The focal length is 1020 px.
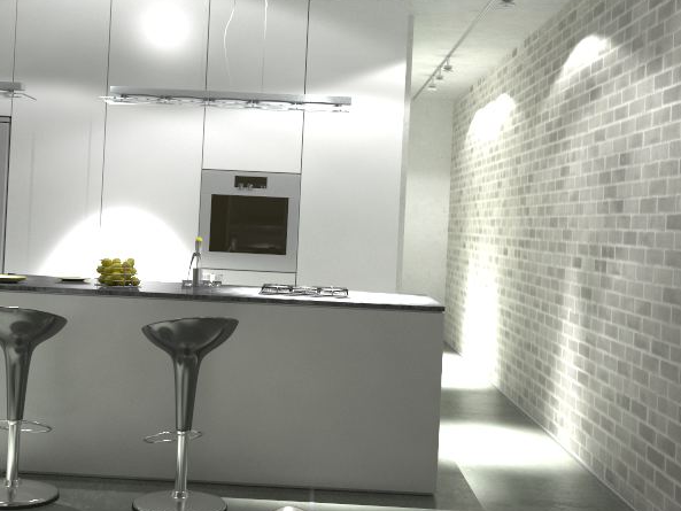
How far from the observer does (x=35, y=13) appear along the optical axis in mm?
7056

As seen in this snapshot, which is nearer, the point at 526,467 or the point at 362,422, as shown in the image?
the point at 362,422

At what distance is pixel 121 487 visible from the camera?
5136mm

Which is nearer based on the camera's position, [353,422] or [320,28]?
[353,422]

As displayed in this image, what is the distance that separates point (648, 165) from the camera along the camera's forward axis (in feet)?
17.4

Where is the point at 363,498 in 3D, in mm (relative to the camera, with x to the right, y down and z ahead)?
(112, 1226, 5204)

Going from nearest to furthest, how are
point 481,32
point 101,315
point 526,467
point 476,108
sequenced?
1. point 101,315
2. point 526,467
3. point 481,32
4. point 476,108

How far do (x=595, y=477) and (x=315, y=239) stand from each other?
2447mm

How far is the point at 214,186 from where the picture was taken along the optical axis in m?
7.13

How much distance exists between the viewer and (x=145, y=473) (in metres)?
5.28

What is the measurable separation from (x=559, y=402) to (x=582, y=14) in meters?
2.57

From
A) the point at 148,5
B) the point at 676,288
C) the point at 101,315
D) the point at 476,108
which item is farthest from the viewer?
the point at 476,108

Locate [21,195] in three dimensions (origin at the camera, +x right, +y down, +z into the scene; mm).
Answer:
(-2263, -422, 7097)

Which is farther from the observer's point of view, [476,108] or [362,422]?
[476,108]

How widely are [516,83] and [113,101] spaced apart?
415 cm

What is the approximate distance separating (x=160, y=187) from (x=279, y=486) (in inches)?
104

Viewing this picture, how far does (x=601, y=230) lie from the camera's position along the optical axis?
240 inches

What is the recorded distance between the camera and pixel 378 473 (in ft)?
17.4

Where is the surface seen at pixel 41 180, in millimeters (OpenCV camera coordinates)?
(-2114, -527, 7095)

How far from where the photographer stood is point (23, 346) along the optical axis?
15.6 ft

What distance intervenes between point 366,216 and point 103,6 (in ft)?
7.82

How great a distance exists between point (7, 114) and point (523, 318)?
13.9 ft

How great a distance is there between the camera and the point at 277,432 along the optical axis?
17.4 ft
